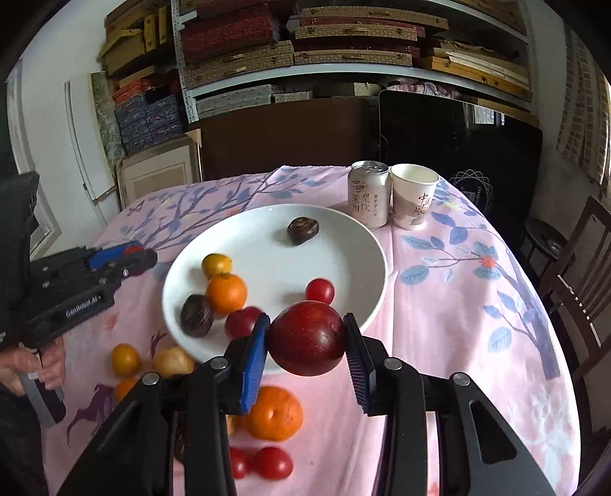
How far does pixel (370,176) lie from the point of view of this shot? ~11 inches
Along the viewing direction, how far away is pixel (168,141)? ~38 inches
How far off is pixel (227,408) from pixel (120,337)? ~11 inches
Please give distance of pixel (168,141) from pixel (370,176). ~47 inches
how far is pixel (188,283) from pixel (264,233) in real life ~5 inches
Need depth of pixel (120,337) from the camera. ~9 inches
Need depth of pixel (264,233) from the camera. ~13 inches
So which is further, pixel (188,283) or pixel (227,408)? pixel (188,283)
